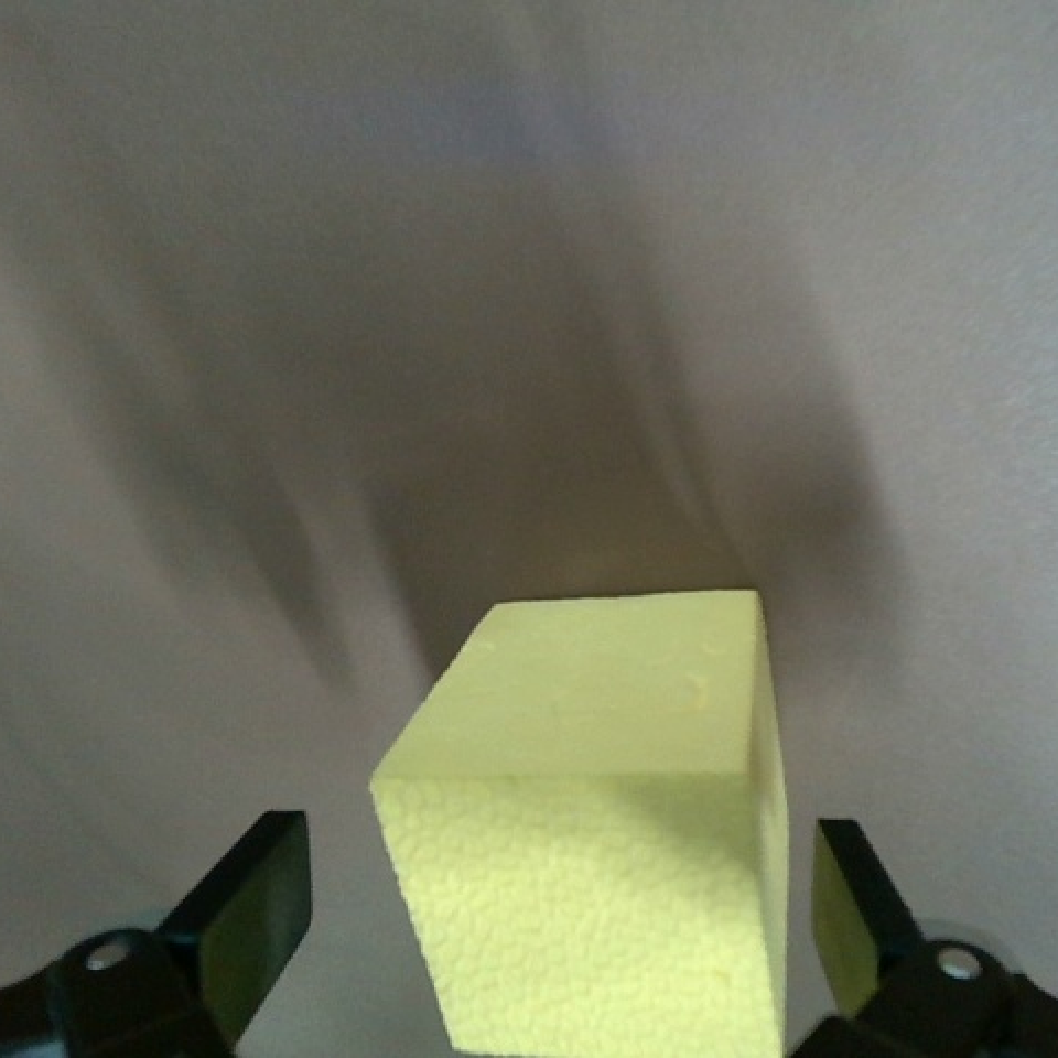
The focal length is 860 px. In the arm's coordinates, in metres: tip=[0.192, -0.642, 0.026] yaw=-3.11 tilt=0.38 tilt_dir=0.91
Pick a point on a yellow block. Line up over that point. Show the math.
Yellow block: pixel (578, 792)
Spot straight below the gripper: (563, 861)
Error right in the image ~ 0.013 m
Error up in the image ~ 0.043 m
Image right, in the arm's axes = (cos(yaw), sin(yaw)) = (cos(-3.11), sin(-3.11)) = (-1.000, -0.032)
Image up, in the arm's axes = (-sin(yaw), cos(yaw)) = (0.032, -1.000)
Move = error right * image right + error up * image up = 0.013 * (-1.000, -0.032) + 0.043 * (0.032, -1.000) = (-0.012, -0.043) m
New position = tip + move = (0.192, -0.642) + (-0.012, -0.043) = (0.180, -0.685) m
Distance to move = sqrt((-0.012)**2 + (-0.043)**2) = 0.045 m
Already lined up (within 0.02 m)? 0.045 >= 0.02, so no
